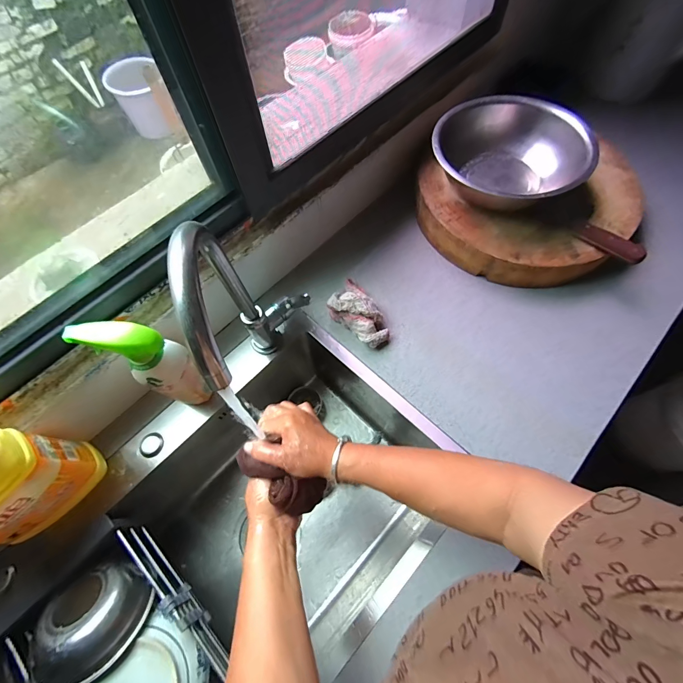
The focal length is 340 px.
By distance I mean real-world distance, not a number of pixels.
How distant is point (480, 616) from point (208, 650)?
454mm

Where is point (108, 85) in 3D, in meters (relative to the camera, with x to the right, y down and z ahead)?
(-1.387, -1.524, 2.040)

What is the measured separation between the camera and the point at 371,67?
0.78 metres

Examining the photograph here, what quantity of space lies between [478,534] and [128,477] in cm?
51.7

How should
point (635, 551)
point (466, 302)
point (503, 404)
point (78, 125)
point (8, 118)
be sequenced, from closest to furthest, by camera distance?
point (635, 551)
point (503, 404)
point (466, 302)
point (8, 118)
point (78, 125)

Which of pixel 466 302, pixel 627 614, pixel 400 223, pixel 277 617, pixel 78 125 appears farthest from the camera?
pixel 78 125

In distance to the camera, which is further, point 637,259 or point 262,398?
point 262,398

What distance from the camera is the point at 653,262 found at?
632 mm

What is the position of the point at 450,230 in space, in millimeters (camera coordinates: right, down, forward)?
(201, -205, 632)

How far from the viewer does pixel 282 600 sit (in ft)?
1.14

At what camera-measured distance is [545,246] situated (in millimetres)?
606

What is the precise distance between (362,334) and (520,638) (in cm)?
43.4

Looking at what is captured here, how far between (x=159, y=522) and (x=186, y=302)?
22.02 inches

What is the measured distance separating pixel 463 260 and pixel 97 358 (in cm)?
62.5

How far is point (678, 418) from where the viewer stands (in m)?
0.97

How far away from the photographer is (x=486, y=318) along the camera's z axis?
635 millimetres

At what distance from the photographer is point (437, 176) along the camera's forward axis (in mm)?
683

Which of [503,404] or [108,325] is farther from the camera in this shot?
[503,404]

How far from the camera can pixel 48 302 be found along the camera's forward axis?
1.403 feet

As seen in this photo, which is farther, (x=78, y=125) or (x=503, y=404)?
(x=78, y=125)

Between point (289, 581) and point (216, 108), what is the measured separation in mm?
525

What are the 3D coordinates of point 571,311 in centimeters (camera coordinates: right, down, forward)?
(41.9, -5.5, 62.4)

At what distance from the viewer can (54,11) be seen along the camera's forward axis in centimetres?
173.7
